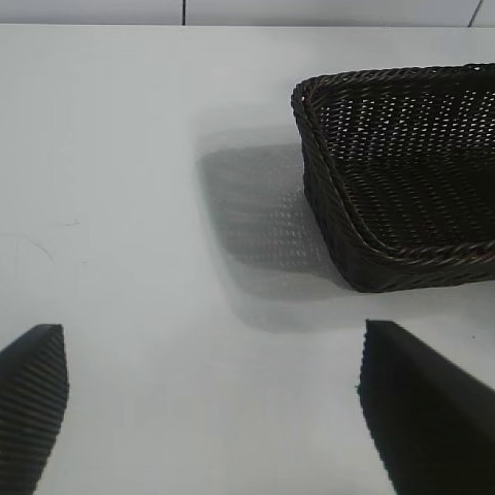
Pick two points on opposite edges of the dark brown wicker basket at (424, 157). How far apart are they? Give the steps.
Physical size ≈ 18.9 cm
Edge pixels: (416, 68), (429, 285)
Size in pixels = √((429 - 416)² + (285 - 68)²) = 217 px
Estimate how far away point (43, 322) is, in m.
0.395
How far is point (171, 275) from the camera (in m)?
0.430
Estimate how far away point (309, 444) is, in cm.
35.2
